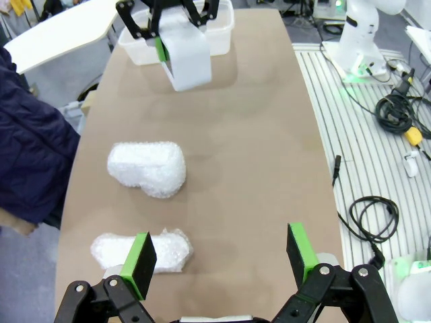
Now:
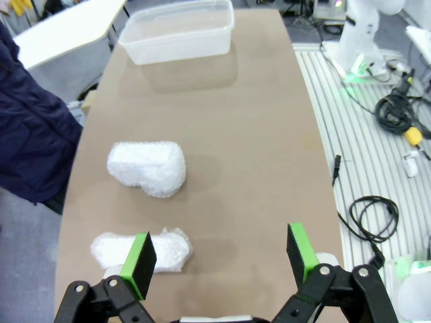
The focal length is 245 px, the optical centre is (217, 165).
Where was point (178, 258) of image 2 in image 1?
[178, 259]
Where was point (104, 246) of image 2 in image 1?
[103, 247]
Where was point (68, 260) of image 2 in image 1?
[68, 260]
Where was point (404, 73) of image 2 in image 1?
[404, 73]
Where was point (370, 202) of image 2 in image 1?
[370, 203]
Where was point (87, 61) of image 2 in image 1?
[87, 61]
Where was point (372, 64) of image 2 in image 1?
[372, 64]
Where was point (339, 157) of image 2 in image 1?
[339, 157]
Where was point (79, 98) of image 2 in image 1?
[78, 99]
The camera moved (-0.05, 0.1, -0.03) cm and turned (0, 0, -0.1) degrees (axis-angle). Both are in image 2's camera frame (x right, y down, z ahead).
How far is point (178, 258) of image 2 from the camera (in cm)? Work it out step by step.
In image 1: (178, 259)
Lens distortion: too large to triangulate
Estimated depth ≈ 35.1 cm
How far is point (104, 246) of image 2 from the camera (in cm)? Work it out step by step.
In image 1: (103, 247)
Lens distortion: too large to triangulate
Estimated depth ≈ 36.8 cm
